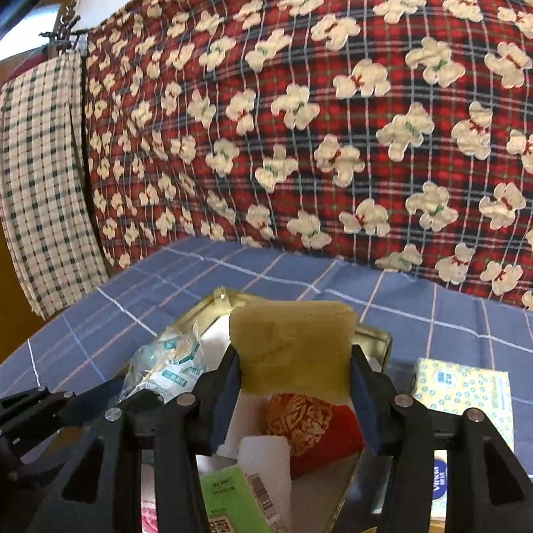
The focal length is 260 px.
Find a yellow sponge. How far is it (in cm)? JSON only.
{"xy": [295, 346], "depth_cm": 10.6}
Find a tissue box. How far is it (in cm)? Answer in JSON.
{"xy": [449, 387], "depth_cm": 15.2}
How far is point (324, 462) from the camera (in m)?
0.128
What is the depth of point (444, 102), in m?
0.211
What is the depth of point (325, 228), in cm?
39.9
